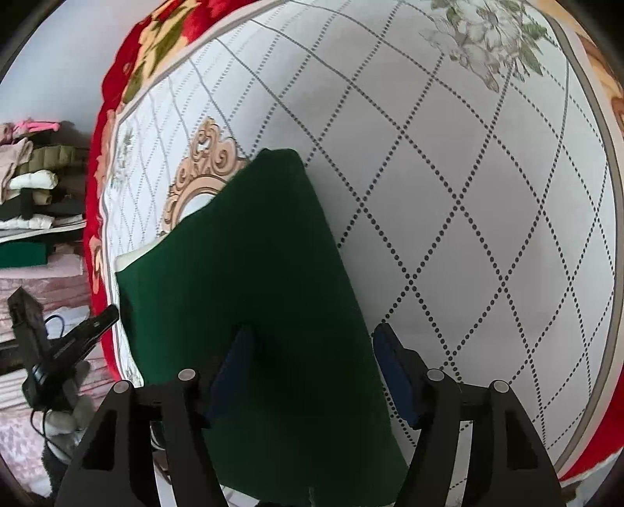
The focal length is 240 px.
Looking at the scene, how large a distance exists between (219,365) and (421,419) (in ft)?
0.251

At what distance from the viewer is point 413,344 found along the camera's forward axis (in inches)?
5.58

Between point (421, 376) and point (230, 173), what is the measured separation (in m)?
0.209

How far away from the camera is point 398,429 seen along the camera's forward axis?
145 millimetres

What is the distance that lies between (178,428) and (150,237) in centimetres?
30.6

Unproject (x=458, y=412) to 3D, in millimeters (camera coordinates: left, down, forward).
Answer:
(-45, 46, 55)

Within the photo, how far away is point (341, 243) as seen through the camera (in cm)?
15.8

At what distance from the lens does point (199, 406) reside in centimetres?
6.3

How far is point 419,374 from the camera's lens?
0.253 feet

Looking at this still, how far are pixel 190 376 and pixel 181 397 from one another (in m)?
0.011

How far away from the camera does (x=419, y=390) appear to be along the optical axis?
0.230 feet

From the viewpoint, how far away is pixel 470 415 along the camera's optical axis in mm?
60

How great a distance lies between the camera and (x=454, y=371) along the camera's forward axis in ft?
0.426

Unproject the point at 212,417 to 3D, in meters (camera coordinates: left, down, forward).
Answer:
(0.035, 0.051, 0.063)
